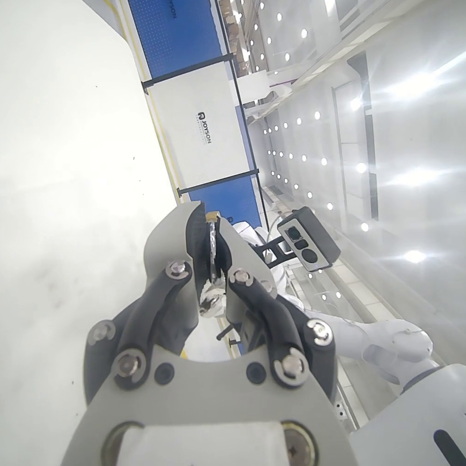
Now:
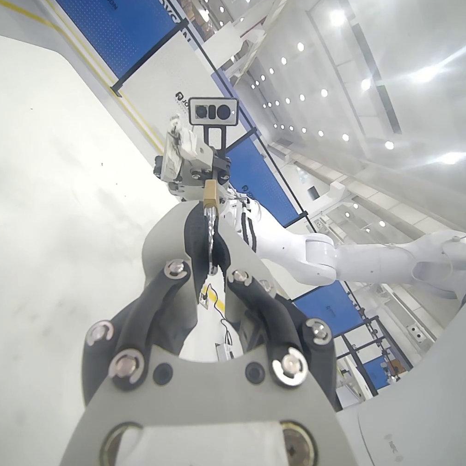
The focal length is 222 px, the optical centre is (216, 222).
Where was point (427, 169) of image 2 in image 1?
[390, 259]
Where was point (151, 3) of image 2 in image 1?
[206, 26]
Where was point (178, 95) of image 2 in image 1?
[200, 114]
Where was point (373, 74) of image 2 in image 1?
[370, 161]
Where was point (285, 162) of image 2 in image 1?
[271, 209]
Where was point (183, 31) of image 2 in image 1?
[226, 62]
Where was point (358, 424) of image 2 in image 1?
out of view
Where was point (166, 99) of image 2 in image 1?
[188, 114]
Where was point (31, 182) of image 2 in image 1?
[80, 154]
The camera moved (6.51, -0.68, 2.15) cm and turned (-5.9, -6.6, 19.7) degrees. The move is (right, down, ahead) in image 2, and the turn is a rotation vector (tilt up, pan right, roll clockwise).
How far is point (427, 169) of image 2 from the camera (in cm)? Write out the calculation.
Match in image 1: (390, 259)
Lens distortion: too large to triangulate
Depth: about 418.9 cm
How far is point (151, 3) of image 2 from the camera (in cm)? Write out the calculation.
Match in image 1: (206, 26)
Lens distortion: too large to triangulate
Depth: about 224.3 cm
